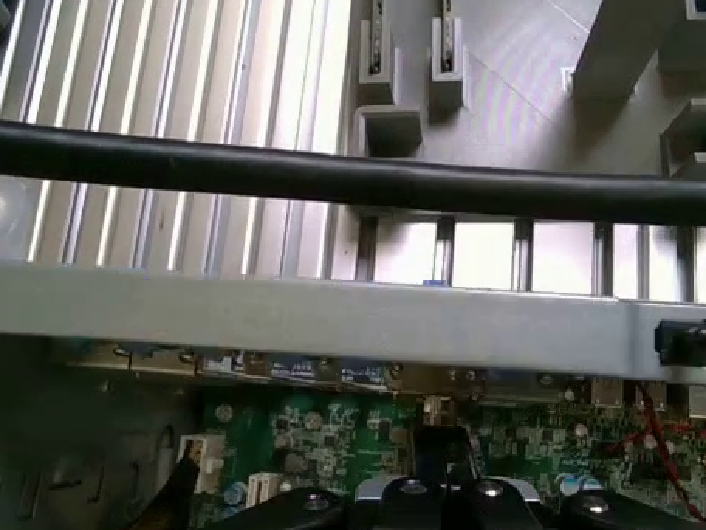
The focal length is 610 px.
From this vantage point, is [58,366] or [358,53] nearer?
[58,366]

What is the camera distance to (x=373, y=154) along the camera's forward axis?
0.999ft

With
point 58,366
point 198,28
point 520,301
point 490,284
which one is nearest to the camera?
point 520,301

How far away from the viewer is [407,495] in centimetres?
11.4

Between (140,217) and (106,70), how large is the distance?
0.302 ft

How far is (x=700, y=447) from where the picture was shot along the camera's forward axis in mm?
248

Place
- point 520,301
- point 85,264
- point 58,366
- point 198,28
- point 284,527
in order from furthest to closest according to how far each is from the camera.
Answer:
1. point 198,28
2. point 85,264
3. point 58,366
4. point 520,301
5. point 284,527

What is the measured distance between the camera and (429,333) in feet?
0.42

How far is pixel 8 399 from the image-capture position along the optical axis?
0.562ft

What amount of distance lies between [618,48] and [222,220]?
206 mm

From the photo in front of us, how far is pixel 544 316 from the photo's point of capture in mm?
125

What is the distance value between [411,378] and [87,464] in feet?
0.40

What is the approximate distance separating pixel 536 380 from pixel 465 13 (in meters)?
0.24

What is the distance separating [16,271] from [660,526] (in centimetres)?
14.2

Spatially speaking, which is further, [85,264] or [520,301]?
[85,264]

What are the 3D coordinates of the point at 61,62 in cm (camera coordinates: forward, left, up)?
(35.8, 16.5, 11.4)

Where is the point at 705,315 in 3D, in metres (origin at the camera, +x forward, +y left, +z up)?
(0.122, -0.074, -0.011)

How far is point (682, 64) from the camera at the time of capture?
0.30 metres

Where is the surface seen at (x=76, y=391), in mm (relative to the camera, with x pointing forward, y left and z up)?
(202, 90, -41)

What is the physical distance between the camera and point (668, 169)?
0.943 ft

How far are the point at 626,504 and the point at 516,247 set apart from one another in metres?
0.20

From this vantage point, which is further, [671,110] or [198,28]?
[198,28]

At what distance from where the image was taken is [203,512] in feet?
0.90
